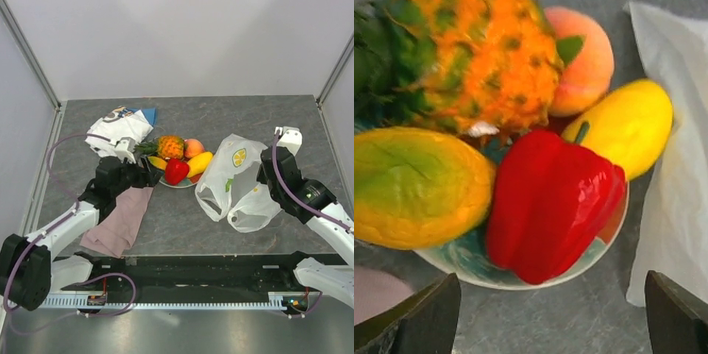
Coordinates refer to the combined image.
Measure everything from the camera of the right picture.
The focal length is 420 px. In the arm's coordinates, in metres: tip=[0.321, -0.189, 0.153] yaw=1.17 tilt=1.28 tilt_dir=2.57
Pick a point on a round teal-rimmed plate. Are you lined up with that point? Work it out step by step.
Round teal-rimmed plate: pixel (465, 265)
Going straight down, the gripper lands at: (444, 329)
Error right in the picture ≈ 0.003 m
Error up in the picture ≈ 0.036 m
Picture right, in the arm's axes = (cos(yaw), sin(yaw)) = (cos(1.17), sin(1.17)) = (0.390, 0.921)
Picture up, in the arm's axes = (-sin(yaw), cos(yaw)) = (-0.921, 0.390)
Move = error right * picture right + error up * picture up = 0.003 * (0.390, 0.921) + 0.036 * (-0.921, 0.390) = (-0.032, 0.017) m
Goal = tip + move = (0.321, -0.189) + (-0.032, 0.017) = (0.289, -0.172) m
Length of the move = sqrt((-0.032)^2 + 0.017^2) = 0.036 m
Lined up (within 0.02 m)? 0.036 >= 0.02, so no
